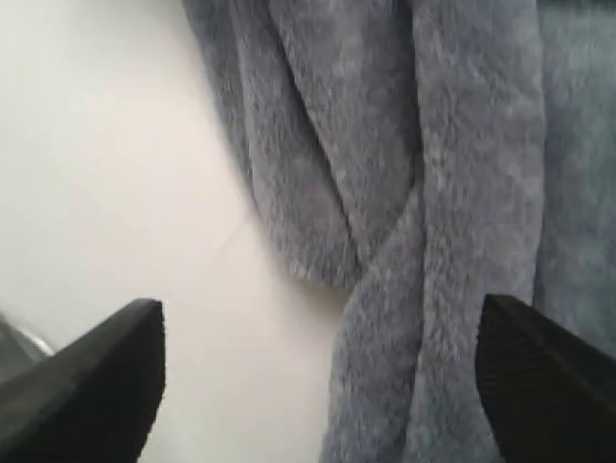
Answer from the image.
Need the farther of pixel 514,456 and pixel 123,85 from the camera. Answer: Pixel 123,85.
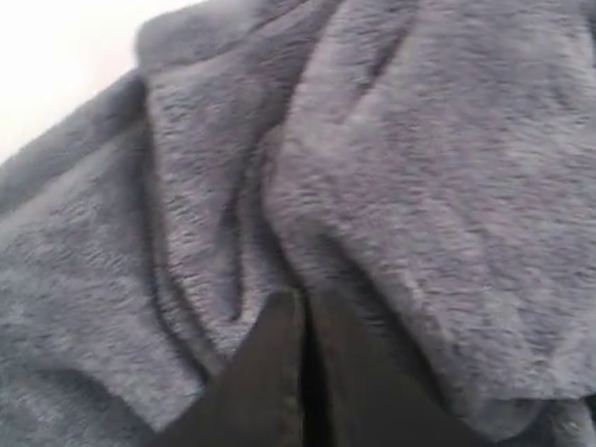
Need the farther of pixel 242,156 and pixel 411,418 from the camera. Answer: Pixel 242,156.
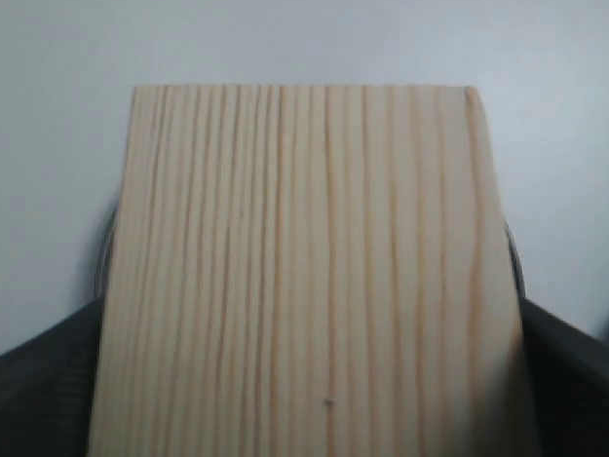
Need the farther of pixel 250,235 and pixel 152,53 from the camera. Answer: Pixel 152,53.
